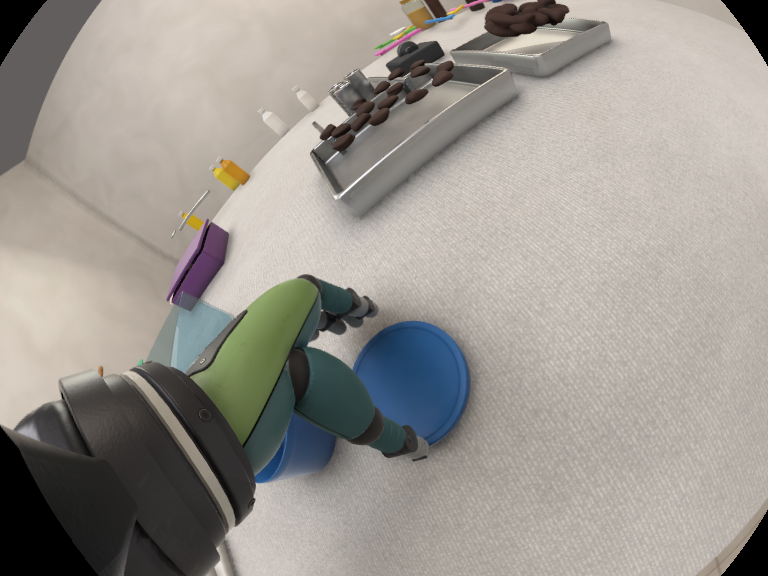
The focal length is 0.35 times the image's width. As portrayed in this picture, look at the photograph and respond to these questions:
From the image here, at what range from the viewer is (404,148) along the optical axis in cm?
28.2

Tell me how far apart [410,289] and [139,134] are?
232.1cm

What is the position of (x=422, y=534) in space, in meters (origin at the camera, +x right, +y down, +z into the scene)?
(0.028, 0.179, 0.134)

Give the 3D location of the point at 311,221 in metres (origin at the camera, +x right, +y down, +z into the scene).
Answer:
(-0.115, -0.106, 0.406)

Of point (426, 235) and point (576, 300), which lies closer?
point (576, 300)

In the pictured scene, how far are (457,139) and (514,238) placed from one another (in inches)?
7.02

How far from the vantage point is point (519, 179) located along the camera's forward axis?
220 mm

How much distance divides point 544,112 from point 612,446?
343mm

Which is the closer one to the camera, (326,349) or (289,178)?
(326,349)

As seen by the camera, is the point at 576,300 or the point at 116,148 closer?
the point at 576,300

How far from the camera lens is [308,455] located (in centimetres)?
17.9

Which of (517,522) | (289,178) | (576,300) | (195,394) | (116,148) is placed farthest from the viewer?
(116,148)

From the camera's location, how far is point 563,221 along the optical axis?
0.179m

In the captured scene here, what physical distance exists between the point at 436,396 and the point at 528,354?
2.77 inches

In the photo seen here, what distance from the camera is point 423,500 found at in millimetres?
148

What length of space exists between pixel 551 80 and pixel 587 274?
32.1 centimetres

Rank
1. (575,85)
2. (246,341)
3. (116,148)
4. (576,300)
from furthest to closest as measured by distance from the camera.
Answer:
1. (116,148)
2. (575,85)
3. (576,300)
4. (246,341)

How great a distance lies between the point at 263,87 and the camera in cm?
137.5

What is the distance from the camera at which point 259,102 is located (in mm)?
1441

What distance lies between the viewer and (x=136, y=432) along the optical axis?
0.103 ft

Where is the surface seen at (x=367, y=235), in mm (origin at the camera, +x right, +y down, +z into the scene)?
(-19, -61, 308)

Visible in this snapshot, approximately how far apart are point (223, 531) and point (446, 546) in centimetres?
16.8

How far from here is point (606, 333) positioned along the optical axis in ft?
0.430
